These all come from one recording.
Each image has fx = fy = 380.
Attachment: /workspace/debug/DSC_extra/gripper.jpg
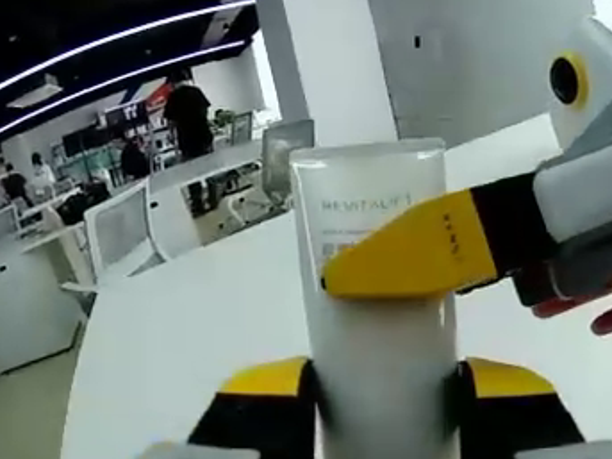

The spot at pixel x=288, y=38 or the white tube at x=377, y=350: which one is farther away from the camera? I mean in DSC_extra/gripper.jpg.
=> The spot at pixel x=288, y=38.
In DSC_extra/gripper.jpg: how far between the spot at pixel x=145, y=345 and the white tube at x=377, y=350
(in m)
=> 0.62 m.
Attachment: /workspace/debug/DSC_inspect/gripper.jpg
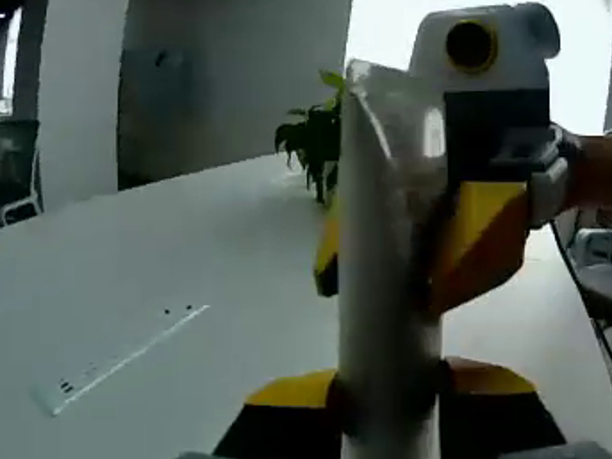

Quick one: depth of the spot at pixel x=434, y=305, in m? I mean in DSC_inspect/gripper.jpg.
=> 0.08 m.
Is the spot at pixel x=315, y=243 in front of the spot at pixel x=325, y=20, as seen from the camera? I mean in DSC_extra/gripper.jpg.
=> Yes.
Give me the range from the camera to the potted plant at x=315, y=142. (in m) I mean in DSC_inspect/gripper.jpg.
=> 0.96 m.
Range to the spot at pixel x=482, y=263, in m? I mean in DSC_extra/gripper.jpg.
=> 0.09 m.
